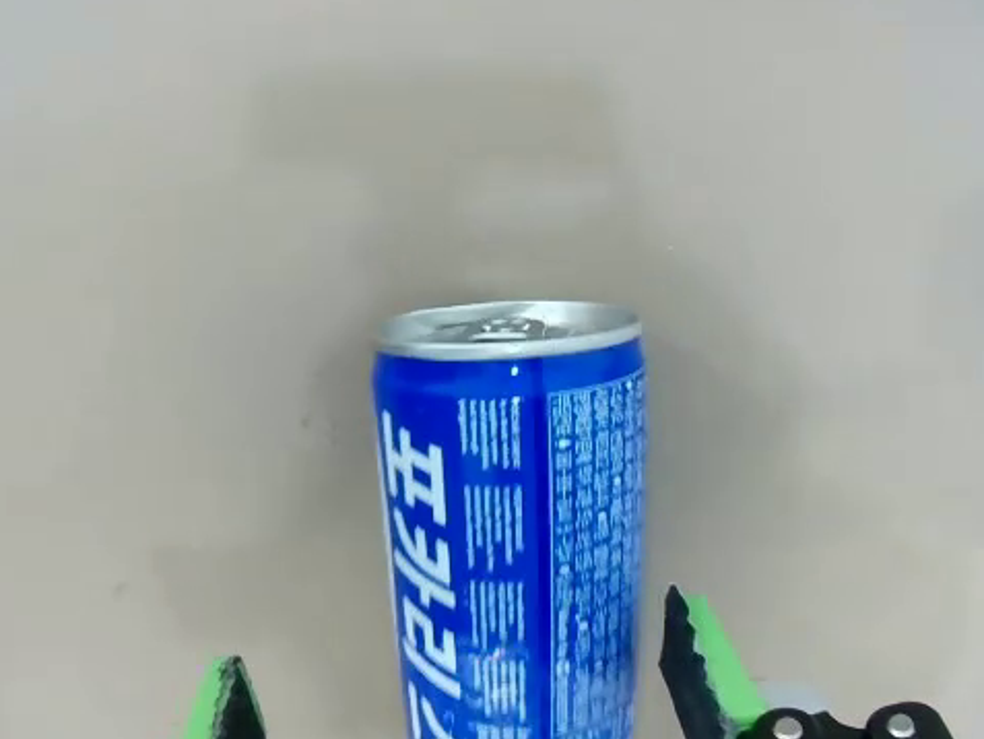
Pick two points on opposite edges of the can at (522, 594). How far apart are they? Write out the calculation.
Physical size ~ 4.7 cm
Opposite edges: (391, 606), (638, 585)
Size in pixels = sqrt((638 - 391)**2 + (606 - 585)**2) = 248 px
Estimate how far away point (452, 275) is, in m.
0.16
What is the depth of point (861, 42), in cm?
13.2
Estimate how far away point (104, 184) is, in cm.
16.0
